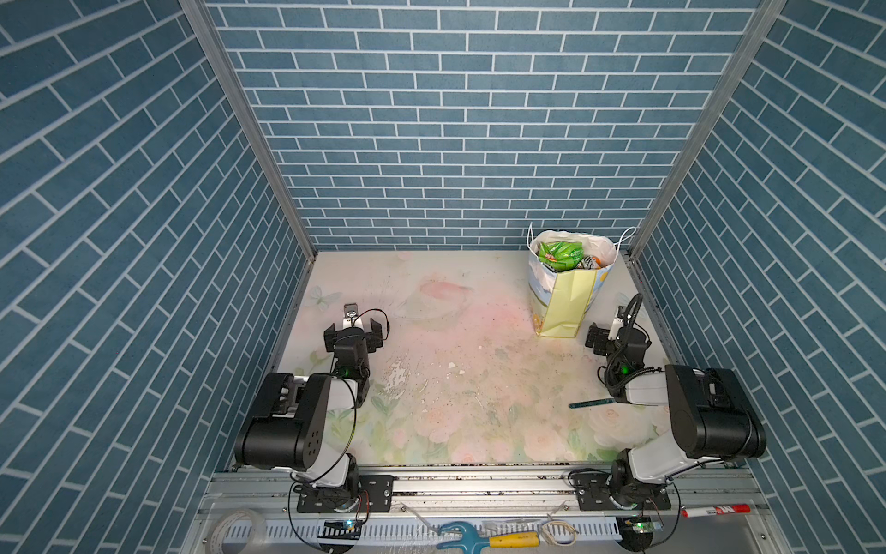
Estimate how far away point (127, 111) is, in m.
0.582
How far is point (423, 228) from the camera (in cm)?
121.4
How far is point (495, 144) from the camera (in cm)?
96.8
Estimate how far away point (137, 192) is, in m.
0.597
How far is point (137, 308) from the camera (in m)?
0.592
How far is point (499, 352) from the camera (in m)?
0.988
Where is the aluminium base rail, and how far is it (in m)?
(522, 496), 0.763 m
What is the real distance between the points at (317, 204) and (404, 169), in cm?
33.5
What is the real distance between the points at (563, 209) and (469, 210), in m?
0.319
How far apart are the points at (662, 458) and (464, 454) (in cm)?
42.4
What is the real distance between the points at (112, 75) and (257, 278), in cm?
51.7
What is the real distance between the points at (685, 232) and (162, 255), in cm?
129.6
